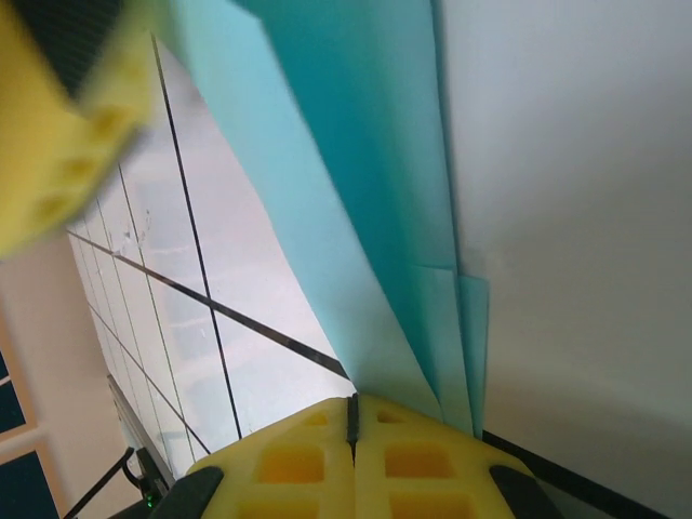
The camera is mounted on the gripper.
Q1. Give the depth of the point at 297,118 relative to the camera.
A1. 2.9 in, roughly.

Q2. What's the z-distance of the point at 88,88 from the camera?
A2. 2.4 in or so.

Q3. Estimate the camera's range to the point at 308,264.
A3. The camera is 3.5 in from the point at 308,264.

